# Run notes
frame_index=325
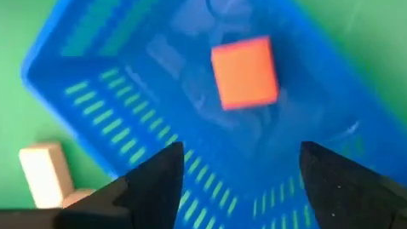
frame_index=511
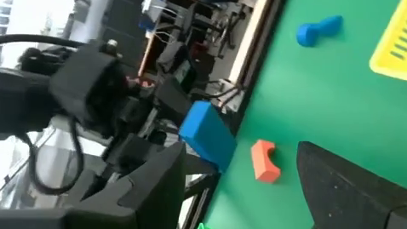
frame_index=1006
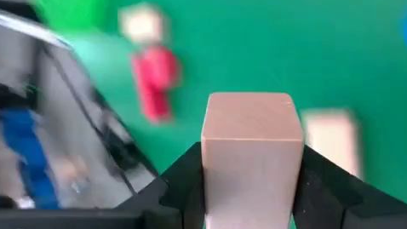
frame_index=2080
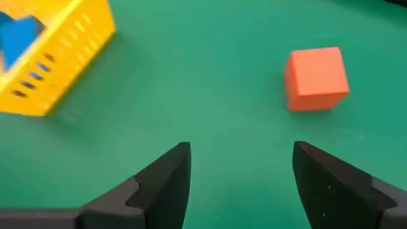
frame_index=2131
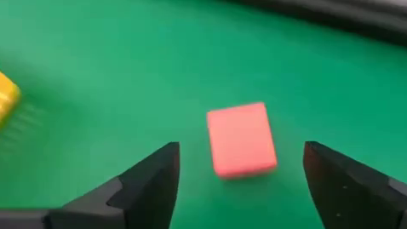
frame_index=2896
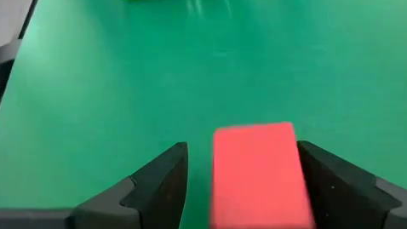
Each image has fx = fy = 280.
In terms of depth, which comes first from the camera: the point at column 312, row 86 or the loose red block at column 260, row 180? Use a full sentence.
Between the point at column 312, row 86 and the loose red block at column 260, row 180, the one that comes first in depth is the loose red block at column 260, row 180.
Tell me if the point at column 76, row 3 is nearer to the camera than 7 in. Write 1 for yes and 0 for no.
0
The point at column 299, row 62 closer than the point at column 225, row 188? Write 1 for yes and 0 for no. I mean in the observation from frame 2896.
0
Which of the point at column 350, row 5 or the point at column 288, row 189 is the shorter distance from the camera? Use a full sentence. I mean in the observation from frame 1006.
Between the point at column 350, row 5 and the point at column 288, row 189, the one closer to the camera is the point at column 288, row 189.
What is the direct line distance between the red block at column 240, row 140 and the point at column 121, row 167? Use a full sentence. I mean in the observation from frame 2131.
The straight-line distance between the red block at column 240, row 140 and the point at column 121, row 167 is 3.1 in.
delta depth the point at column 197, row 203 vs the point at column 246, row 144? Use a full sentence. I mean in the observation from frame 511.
The distance from the camera to the point at column 197, row 203 exceeds that to the point at column 246, row 144 by 4.8 in.
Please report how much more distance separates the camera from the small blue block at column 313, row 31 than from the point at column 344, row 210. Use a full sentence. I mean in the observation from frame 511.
Seen from the camera, the small blue block at column 313, row 31 lies further off than the point at column 344, row 210 by about 13.7 in.
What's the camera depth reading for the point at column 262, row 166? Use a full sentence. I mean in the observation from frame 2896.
The distance from the camera to the point at column 262, row 166 is 3.6 in.
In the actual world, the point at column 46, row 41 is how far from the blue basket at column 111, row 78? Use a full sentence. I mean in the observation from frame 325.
From the point at column 46, row 41 to the blue basket at column 111, row 78 it is 2.0 in.
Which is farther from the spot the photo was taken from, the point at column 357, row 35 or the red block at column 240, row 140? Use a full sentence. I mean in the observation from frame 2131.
For the point at column 357, row 35 versus the red block at column 240, row 140, the deeper object is the point at column 357, row 35.
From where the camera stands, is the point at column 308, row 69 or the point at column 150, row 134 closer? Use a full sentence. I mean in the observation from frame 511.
Comparing how far the point at column 308, row 69 and the point at column 150, row 134 are from the camera, the nearer is the point at column 150, row 134.
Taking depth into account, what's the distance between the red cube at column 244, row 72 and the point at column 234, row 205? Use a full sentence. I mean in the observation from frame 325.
The red cube at column 244, row 72 and the point at column 234, row 205 sit about 3.6 in from each other.
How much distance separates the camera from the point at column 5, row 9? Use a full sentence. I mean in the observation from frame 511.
The point at column 5, row 9 lies at roughly 129.2 in from the camera.
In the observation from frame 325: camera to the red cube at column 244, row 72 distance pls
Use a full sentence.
Relative to the camera, the red cube at column 244, row 72 sits at a depth of 5.5 in.
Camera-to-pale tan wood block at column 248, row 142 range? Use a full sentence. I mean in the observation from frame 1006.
From the lens, the pale tan wood block at column 248, row 142 is about 3.0 in away.
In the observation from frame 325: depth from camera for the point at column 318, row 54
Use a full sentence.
The point at column 318, row 54 lies at roughly 5.6 in from the camera.
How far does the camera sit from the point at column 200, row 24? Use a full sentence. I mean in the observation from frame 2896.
The range from the camera to the point at column 200, row 24 is 7.2 in.
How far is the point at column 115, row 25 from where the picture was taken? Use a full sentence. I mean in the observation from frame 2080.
Measured from the camera, the point at column 115, row 25 is 9.1 in away.
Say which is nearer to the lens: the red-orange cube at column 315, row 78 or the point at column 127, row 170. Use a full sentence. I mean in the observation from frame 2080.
In the comparison between the red-orange cube at column 315, row 78 and the point at column 127, row 170, the closer to the camera is the red-orange cube at column 315, row 78.
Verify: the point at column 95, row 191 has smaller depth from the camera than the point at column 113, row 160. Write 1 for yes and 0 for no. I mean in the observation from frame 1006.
0
